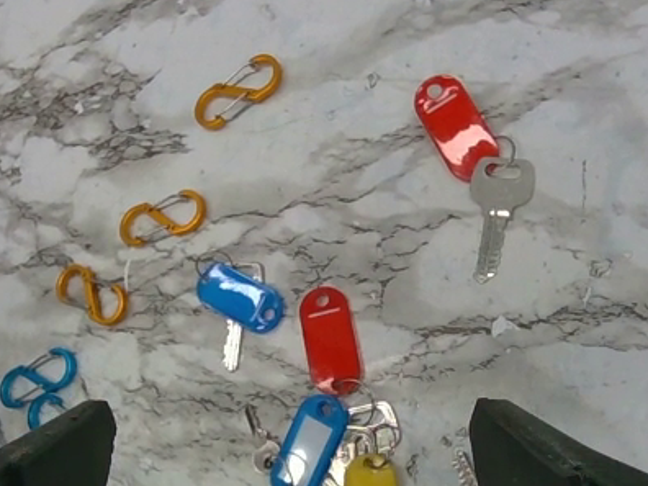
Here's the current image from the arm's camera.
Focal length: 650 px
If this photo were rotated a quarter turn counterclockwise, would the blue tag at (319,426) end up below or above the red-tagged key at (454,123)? Below.
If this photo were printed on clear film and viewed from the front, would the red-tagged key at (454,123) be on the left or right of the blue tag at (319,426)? Right.
